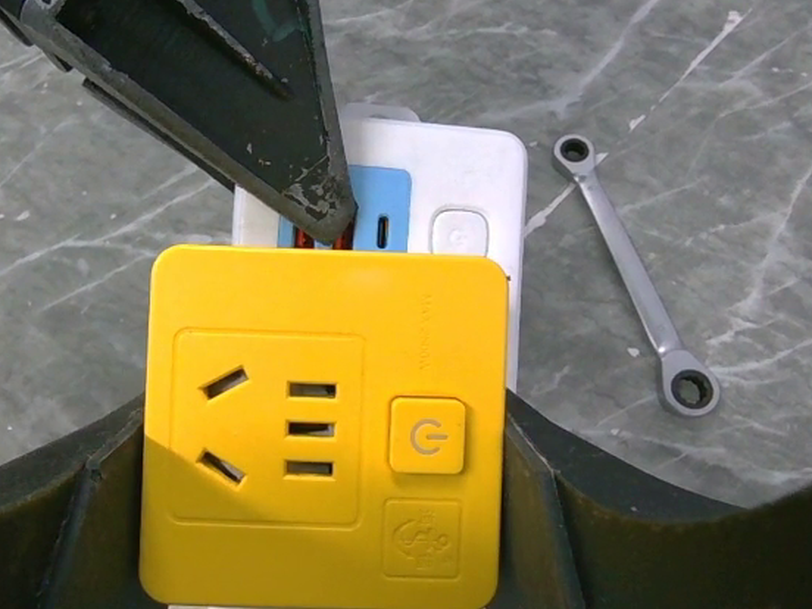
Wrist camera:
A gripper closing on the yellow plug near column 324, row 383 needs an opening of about 2.2 inches.
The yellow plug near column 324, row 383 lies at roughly 4.0 inches from the camera.
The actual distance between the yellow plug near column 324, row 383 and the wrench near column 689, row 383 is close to 8.4 inches.
